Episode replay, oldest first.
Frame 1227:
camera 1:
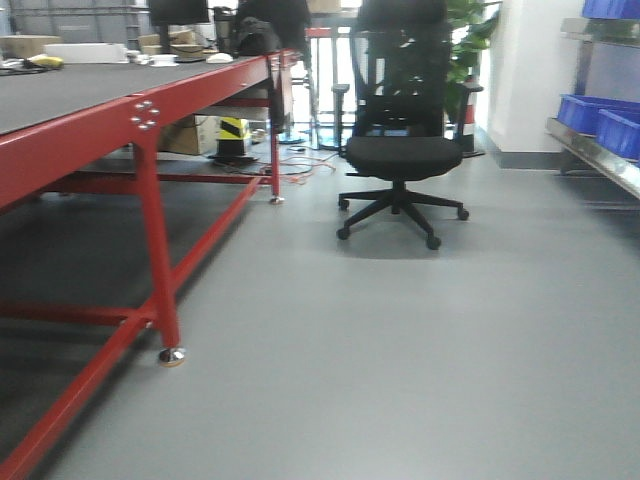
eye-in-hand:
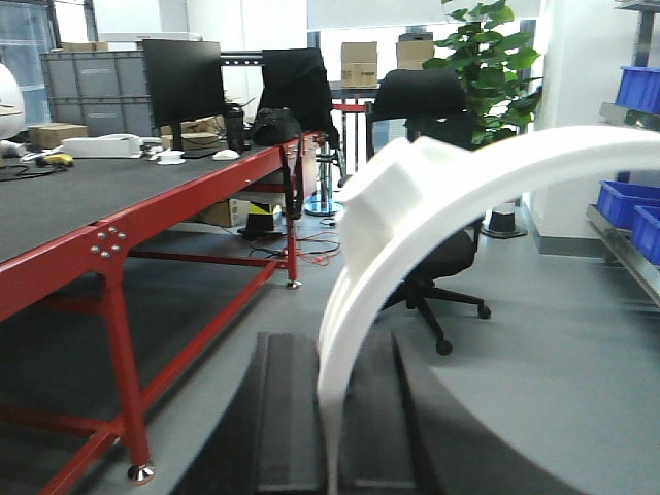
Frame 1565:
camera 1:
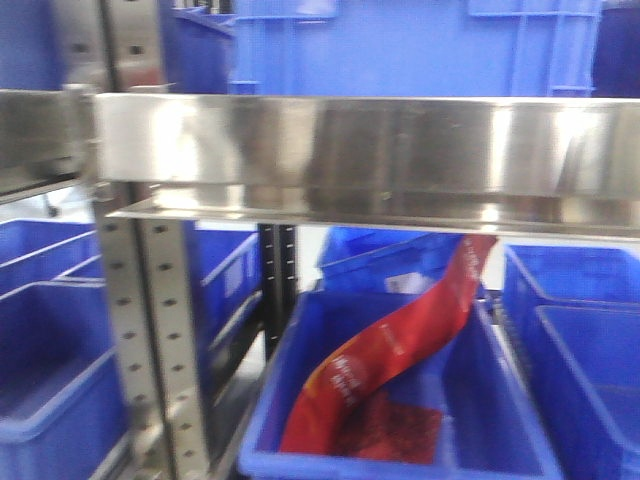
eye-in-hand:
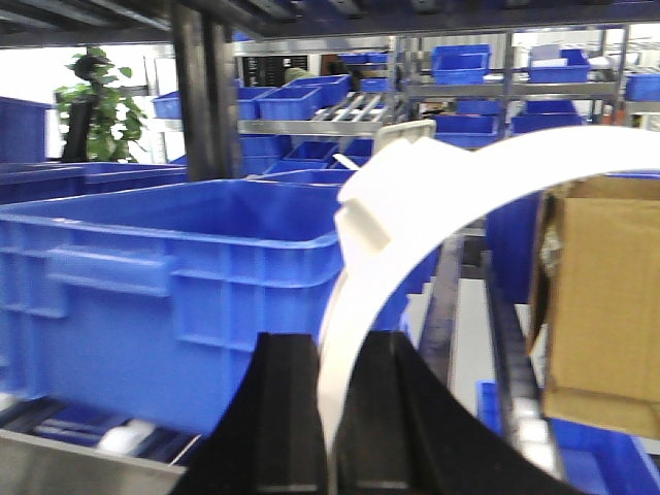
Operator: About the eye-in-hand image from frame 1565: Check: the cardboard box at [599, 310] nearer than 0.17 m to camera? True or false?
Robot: false
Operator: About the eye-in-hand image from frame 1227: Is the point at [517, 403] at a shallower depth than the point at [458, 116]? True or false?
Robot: true
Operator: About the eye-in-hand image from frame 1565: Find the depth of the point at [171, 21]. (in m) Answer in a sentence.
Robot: Its depth is about 0.92 m.
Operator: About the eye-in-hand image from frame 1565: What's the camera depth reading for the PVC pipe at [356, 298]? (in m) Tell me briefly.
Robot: 0.10 m from the camera.
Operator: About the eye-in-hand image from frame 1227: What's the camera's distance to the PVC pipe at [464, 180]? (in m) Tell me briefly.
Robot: 0.08 m or so.
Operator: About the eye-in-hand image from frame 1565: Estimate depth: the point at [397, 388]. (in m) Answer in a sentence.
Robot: The depth is 0.10 m.
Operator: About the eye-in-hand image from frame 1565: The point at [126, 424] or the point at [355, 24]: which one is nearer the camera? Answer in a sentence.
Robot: The point at [126, 424] is closer.
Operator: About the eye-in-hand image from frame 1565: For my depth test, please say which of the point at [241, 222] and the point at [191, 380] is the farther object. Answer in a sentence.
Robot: It's the point at [241, 222].
